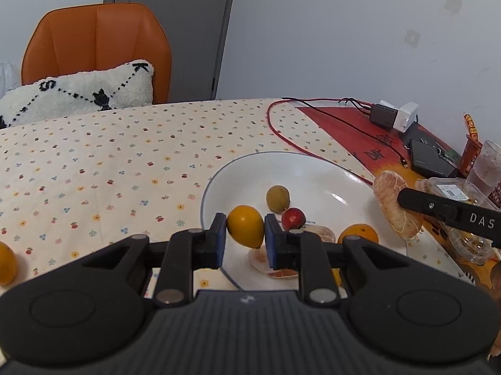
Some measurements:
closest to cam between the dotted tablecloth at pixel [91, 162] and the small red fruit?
small red fruit
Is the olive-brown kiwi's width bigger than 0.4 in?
yes
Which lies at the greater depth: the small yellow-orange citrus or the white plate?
white plate
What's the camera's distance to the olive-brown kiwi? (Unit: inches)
10.4
